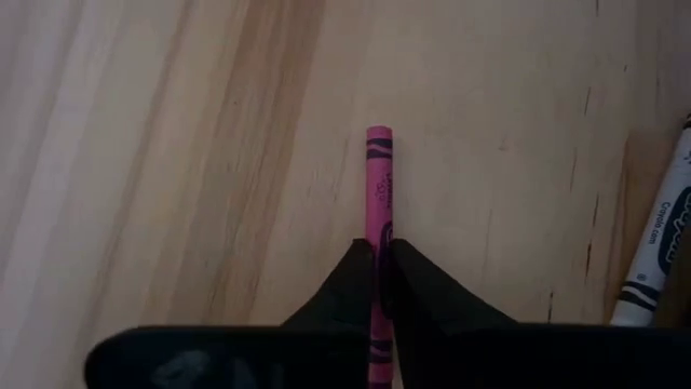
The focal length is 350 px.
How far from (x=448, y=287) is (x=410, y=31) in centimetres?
8.9

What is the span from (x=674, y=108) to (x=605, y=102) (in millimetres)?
22

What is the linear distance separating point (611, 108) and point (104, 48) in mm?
174

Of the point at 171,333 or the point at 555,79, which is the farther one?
the point at 555,79

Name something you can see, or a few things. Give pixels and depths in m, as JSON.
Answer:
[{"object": "magenta crayon", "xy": [379, 177], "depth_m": 0.107}]

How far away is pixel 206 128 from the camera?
116mm

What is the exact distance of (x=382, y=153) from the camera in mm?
109

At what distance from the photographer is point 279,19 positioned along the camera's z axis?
0.397 feet

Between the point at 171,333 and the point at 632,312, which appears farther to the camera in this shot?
the point at 632,312

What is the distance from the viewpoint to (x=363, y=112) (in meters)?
0.116

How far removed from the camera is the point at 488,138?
114 mm

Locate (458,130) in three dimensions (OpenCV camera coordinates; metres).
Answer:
(0.036, -0.022, 0.114)

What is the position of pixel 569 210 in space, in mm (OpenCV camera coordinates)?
(71, 4, 110)

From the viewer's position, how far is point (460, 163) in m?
0.113

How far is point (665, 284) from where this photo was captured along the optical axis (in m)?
0.103

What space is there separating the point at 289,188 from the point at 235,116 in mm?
31

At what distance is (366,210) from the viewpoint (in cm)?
10.9
